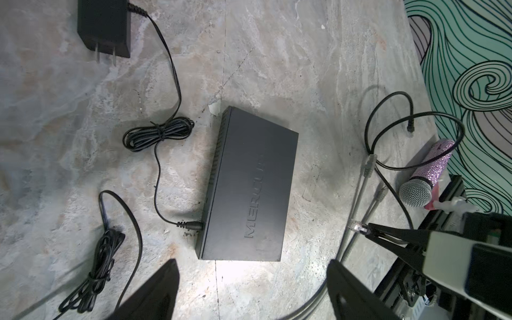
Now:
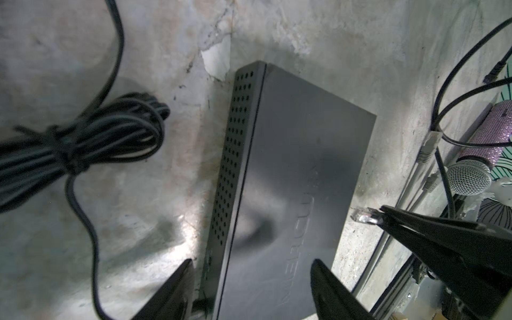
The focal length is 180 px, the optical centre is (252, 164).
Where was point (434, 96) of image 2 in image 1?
[361, 132]
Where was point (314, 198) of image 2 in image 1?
[263, 171]
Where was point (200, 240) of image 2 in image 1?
[202, 191]
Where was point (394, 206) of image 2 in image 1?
[349, 209]
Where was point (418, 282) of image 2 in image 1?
[410, 304]
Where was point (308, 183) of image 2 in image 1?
[258, 161]
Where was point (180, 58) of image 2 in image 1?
[200, 107]
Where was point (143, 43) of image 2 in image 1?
[187, 102]
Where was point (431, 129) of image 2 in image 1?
[369, 153]
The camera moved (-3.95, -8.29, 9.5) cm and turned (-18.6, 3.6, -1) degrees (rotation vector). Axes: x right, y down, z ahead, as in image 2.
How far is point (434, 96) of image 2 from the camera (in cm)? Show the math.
Match in image 1: (361, 132)
Lens distortion: small
Corrected for the turn = (361, 132) rotated by (18.6, -3.6, 1) degrees = (359, 70)
Parallax in x = 359 − 434 = -75 px
Pixels from centre = 359 − 252 = 107 px
Depth = (focal length × move right − pixels from centre × move ahead) ÷ parallax = (180 × (-3.95) − 107 × 9.5) ÷ (-75) = (-711 − 1016.5) ÷ (-75) = -1727.5 ÷ (-75) = 23.0 cm
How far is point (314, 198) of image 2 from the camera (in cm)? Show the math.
Match in image 1: (263, 171)
Lens distortion: small
Corrected for the turn = (263, 171) rotated by (18.6, -3.6, 1) degrees = (252, 111)
Parallax in y = 111 − 198 = -87 px
Pixels from centre = 111 − 164 = -53 px
Depth = (focal length × move down − pixels from centre × move ahead) ÷ parallax = (180 × (-8.29) − (-53) × 9.5) ÷ (-87) = (-1492.2 − (-503.5)) ÷ (-87) = -988.7 ÷ (-87) = 11.4 cm
